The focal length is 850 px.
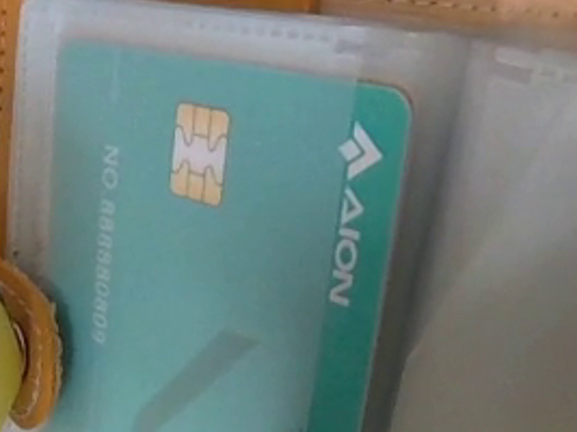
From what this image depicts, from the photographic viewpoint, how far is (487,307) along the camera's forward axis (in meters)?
0.083

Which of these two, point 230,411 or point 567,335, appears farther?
point 230,411

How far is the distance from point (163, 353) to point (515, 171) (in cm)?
5.1

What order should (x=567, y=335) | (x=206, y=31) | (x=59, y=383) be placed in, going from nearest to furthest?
(x=567, y=335)
(x=206, y=31)
(x=59, y=383)

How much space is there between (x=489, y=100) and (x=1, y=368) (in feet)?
0.234

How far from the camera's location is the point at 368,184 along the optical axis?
0.284ft

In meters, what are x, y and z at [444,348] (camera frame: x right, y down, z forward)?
(0.016, 0.014, 0.087)

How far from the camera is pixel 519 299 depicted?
0.266 ft

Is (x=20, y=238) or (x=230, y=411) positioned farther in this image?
(x=20, y=238)

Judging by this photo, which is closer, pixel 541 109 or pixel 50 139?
pixel 541 109

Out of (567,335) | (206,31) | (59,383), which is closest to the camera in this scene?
(567,335)

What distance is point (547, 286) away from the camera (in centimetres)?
7.9

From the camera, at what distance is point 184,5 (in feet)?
0.336

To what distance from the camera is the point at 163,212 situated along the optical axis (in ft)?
0.342

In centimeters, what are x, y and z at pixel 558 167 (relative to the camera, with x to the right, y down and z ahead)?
(2.4, -0.4, 7.8)

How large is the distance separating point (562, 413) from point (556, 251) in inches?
0.59

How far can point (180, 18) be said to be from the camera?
0.332ft

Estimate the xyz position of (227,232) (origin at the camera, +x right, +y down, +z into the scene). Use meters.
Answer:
(-0.007, 0.002, 0.098)

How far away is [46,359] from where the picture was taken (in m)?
0.116

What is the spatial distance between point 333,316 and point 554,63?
33 mm

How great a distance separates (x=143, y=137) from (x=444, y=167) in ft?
0.128

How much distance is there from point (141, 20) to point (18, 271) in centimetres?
4.1

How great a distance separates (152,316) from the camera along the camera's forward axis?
0.353 ft
